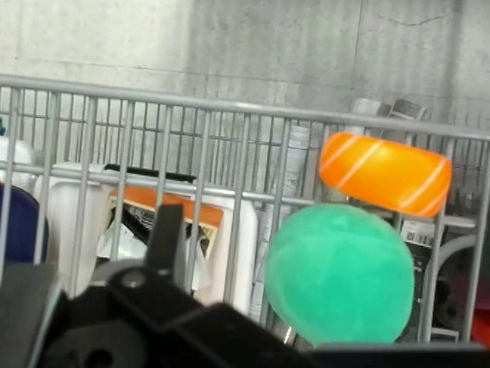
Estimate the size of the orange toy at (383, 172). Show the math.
Real span ≈ 5.8 cm
Opposite edges: (320, 155), (448, 191)
Span in the image = √((448 - 320)² + (191 - 155)²) = 133 px
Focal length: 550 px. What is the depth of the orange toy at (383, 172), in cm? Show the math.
Depth = focal length · real span / span in the image = 550 · 5.8 / 133 = 24.0 cm
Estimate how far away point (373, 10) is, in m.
0.98
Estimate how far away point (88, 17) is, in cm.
101.8
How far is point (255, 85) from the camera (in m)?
1.00
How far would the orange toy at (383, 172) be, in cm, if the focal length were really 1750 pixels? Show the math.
Depth = focal length · real span / span in the image = 1750 · 5.8 / 133 = 76.3 cm
